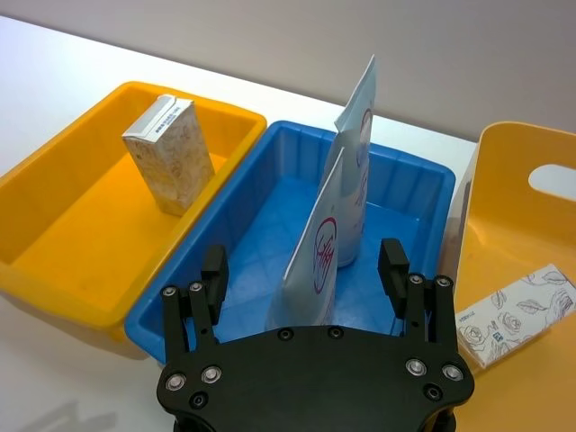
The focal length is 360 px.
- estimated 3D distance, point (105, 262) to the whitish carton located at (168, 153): 12.6 cm
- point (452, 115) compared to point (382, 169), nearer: Point (382, 169)
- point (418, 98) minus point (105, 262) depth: 9.0 cm
